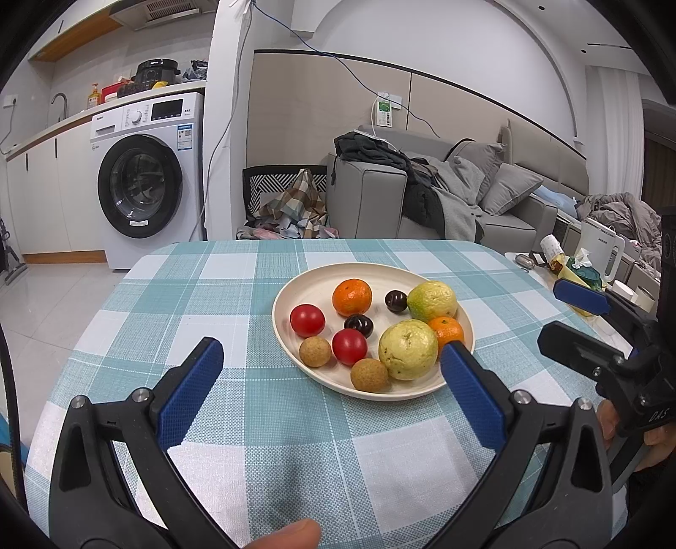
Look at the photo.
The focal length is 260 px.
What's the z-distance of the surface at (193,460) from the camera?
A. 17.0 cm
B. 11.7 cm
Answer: B. 11.7 cm
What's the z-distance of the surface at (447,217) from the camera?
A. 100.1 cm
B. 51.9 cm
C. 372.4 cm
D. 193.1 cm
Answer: A. 100.1 cm
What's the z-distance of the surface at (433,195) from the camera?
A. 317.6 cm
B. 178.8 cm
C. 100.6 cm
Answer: C. 100.6 cm
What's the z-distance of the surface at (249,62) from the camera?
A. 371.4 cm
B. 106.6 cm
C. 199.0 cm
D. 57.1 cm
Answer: B. 106.6 cm
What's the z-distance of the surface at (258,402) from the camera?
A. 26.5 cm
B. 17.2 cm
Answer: B. 17.2 cm
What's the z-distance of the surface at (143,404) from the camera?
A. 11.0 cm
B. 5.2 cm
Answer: B. 5.2 cm
